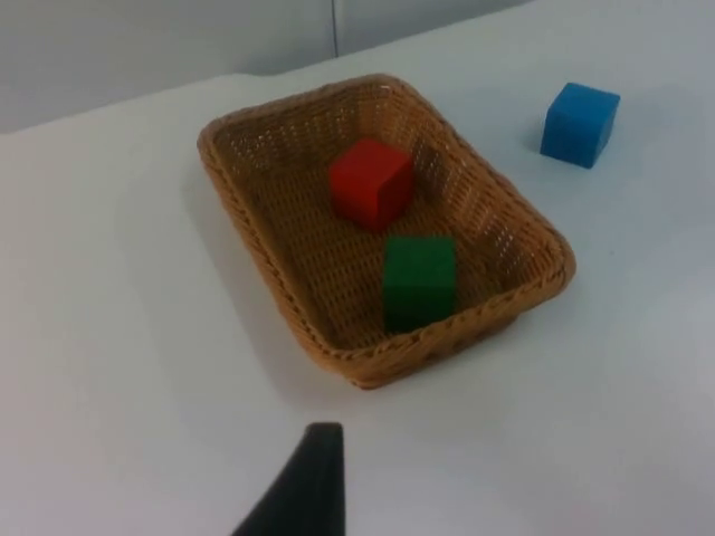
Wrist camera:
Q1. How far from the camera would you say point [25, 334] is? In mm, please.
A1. 515 millimetres.

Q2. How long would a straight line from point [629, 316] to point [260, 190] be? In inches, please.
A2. 12.5 inches.

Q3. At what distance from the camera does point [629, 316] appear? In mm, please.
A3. 507 millimetres.

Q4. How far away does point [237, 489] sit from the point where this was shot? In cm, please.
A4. 42.7 centimetres.

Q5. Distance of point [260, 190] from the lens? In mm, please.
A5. 598 millimetres.

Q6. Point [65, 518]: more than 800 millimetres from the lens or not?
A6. No.

